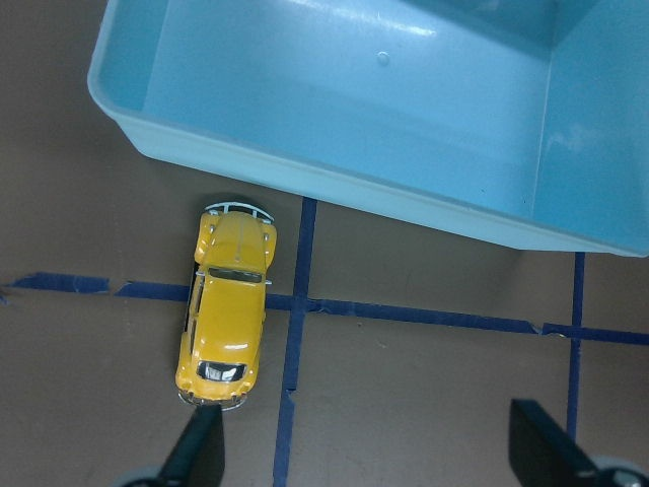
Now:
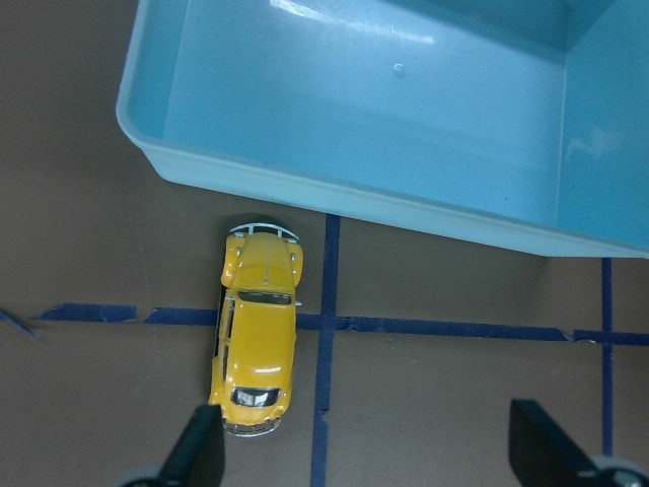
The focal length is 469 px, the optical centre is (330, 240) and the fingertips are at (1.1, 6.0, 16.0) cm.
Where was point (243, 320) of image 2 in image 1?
[212, 296]
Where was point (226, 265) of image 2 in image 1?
[199, 242]
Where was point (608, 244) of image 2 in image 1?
[582, 238]
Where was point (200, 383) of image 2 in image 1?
[169, 357]
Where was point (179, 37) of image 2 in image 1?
[164, 13]
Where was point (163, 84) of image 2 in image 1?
[144, 59]
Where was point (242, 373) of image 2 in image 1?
[209, 348]
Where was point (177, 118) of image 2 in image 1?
[158, 93]
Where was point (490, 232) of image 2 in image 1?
[466, 223]
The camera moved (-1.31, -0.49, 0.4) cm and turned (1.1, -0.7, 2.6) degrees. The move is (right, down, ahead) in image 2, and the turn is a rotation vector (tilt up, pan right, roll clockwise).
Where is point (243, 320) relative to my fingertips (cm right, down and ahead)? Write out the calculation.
In image 1: (212, 296)
Lens distortion: small
Without the rotation = (212, 296) rotated by (-1.1, 0.7, -2.6) degrees = (221, 310)
Shift in x = 221 − 243 = -22 px
Pixels from centre = 221 − 330 = -109 px
Depth = (focal length × move right − pixels from centre × move ahead) ÷ shift = (469 × (-1.31) − (-109) × 0.4) ÷ (-22) = (-614.39 − (-43.6)) ÷ (-22) = -570.79 ÷ (-22) = 25.9 cm
Right of the camera = (x − centre x) × depth ÷ focal length = (243 − 330) × 25.9 ÷ 469 = -4.8 cm
Down from the camera = (y − centre y) × depth ÷ focal length = (320 − 240) × 25.9 ÷ 469 = 4.4 cm
From the fingertips = (right, down, depth) − fingertips = (-4.8, 4.4, 25.9) − (1.1, 6.0, 16.0) = (-5.9, -1.6, 9.9) cm
Would the fingertips close on that exact spot? no
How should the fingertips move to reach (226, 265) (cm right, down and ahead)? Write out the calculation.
In image 1: (199, 242)
Lens distortion: small
Without the rotation = (199, 242) rotated by (-1.1, 0.7, -2.6) degrees = (206, 257)
Shift in x = 206 − 226 = -20 px
Pixels from centre = 206 − 330 = -124 px
Depth = (focal length × move right − pixels from centre × move ahead) ÷ shift = (469 × (-1.31) − (-124) × 0.4) ÷ (-20) = (-614.39 − (-49.6)) ÷ (-20) = -564.79 ÷ (-20) = 28.2 cm
Right of the camera = (x − centre x) × depth ÷ focal length = (226 − 330) × 28.2 ÷ 469 = -6.3 cm
Down from the camera = (y − centre y) × depth ÷ focal length = (265 − 240) × 28.2 ÷ 469 = 1.5 cm
From the fingertips = (right, down, depth) − fingertips = (-6.3, 1.5, 28.2) − (1.1, 6.0, 16.0) = (-7.4, -4.5, 12.2) cm
Would the fingertips close on that exact spot? no
